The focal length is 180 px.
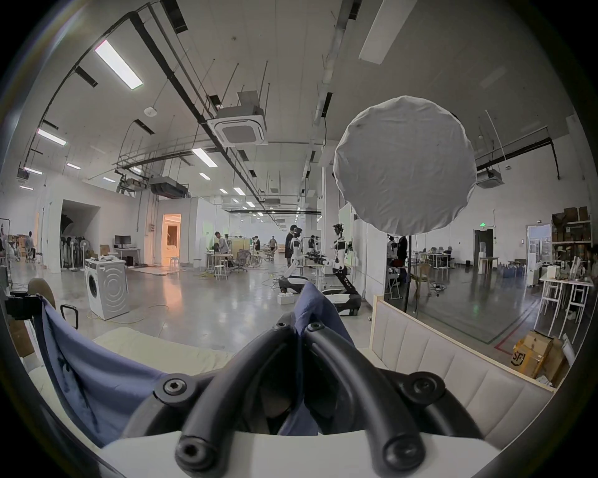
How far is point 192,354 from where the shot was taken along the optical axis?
2.709 ft

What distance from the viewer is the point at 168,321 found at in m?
2.066

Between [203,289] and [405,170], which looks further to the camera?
[203,289]

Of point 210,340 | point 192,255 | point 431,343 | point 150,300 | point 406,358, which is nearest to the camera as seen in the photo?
point 431,343

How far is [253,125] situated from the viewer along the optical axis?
102.99 inches

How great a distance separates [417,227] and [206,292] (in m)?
4.341

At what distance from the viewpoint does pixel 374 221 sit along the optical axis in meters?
1.030

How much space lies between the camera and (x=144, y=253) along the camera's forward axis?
5.190 m

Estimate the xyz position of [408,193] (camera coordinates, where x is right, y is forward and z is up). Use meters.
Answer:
(0.594, 0.827, 0.248)

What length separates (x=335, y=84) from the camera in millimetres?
2926

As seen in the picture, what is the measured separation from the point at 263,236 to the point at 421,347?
6.650 metres

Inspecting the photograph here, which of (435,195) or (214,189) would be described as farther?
(214,189)

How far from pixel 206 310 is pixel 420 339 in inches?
128.38

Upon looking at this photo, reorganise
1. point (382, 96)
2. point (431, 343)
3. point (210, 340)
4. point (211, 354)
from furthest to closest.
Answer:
point (382, 96)
point (210, 340)
point (211, 354)
point (431, 343)

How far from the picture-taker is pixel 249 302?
3.478 meters

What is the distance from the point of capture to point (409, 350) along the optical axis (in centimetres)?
63.4

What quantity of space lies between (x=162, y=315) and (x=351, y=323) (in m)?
3.091

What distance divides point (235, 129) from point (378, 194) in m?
2.931

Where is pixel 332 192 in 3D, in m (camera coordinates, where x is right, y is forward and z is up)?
(1.019, 5.285, 1.444)

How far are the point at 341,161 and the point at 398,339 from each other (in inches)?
40.12

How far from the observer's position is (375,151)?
0.780 meters

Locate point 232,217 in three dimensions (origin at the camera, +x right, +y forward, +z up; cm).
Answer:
(-269.6, 681.8, 88.4)

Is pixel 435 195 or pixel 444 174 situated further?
pixel 435 195
